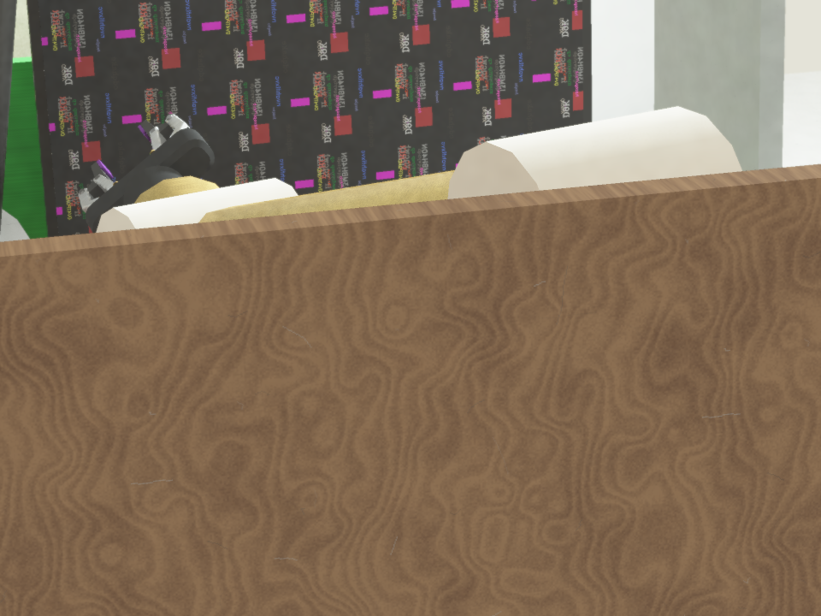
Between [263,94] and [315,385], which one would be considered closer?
[315,385]

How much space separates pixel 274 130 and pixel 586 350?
43.90 inches

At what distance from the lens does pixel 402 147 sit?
2.08 meters

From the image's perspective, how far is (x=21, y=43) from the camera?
10.325 feet

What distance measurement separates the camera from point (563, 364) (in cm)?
95.3

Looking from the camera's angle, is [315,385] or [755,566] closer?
[315,385]

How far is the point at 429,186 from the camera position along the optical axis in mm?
1210

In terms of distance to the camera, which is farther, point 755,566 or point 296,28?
point 296,28

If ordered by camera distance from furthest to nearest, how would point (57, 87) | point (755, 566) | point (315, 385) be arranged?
point (57, 87), point (755, 566), point (315, 385)

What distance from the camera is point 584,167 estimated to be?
3.554 ft

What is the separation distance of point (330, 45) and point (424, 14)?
0.09 meters

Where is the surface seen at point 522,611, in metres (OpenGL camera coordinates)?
(0.048, -0.129, -0.985)

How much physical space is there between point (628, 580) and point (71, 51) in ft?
3.61

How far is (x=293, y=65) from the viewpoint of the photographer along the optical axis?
2.02 meters

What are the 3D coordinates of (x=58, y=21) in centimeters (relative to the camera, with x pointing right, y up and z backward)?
(-29.8, 24.3, -195.5)

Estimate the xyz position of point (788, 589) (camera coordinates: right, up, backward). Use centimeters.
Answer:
(16.5, -12.3, -101.0)

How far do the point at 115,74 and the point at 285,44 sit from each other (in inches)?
5.96

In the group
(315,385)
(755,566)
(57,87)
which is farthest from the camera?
(57,87)

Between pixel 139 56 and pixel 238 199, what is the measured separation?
0.57 metres

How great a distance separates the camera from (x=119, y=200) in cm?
158.0

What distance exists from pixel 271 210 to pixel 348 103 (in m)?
0.71

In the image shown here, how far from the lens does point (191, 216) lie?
1.43 metres

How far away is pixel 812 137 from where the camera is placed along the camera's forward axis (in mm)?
5946
